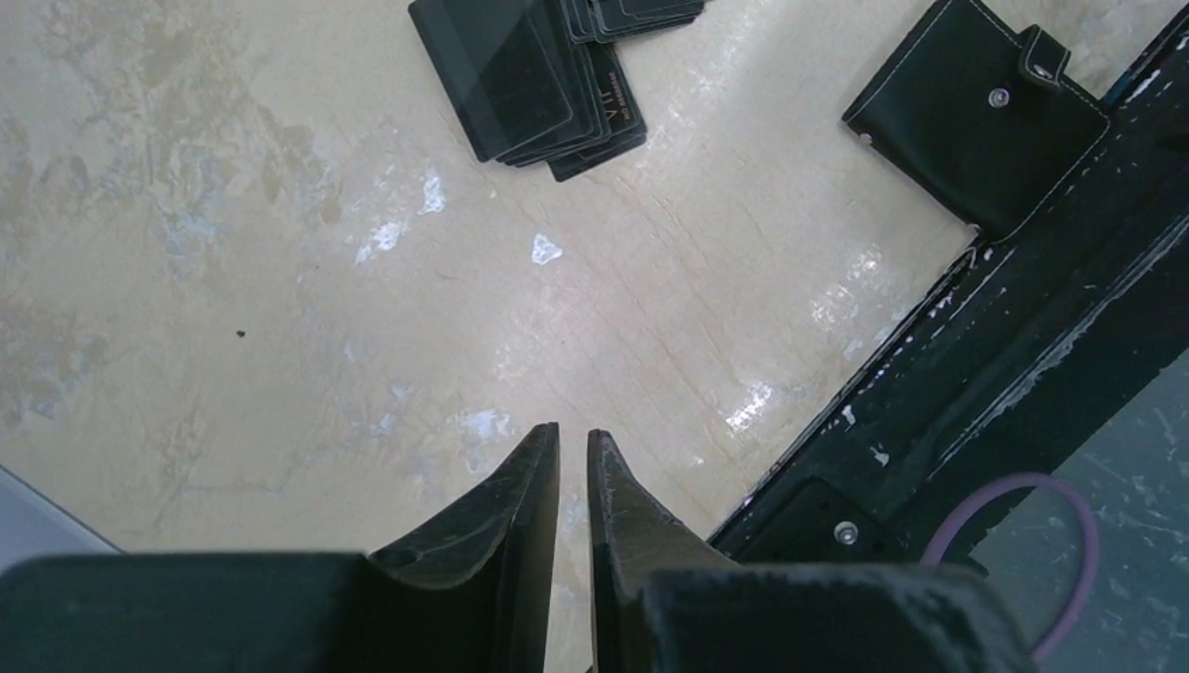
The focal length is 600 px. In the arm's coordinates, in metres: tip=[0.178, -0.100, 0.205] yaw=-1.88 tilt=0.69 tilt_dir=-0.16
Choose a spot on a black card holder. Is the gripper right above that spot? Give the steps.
Black card holder: at (972, 111)
Spot straight below the gripper: (629, 330)
Error right in the picture ≈ 0.166 m
Error up in the picture ≈ 0.114 m
Picture right, in the arm's axes = (cos(yaw), sin(yaw)) = (cos(-1.88), sin(-1.88)) = (-0.304, -0.953)
Picture up, in the arm's axes = (-sin(yaw), cos(yaw)) = (0.953, -0.304)
Move = error right · picture right + error up · picture up = 0.166 · (-0.304, -0.953) + 0.114 · (0.953, -0.304) = (0.058, -0.193) m
Goal = tip + move = (0.178, -0.100) + (0.058, -0.193) = (0.236, -0.293) m
Distance to move = √(0.058² + (-0.193)²) = 0.202 m
Lined up (within 0.02 m)? 0.202 ≥ 0.02, so no
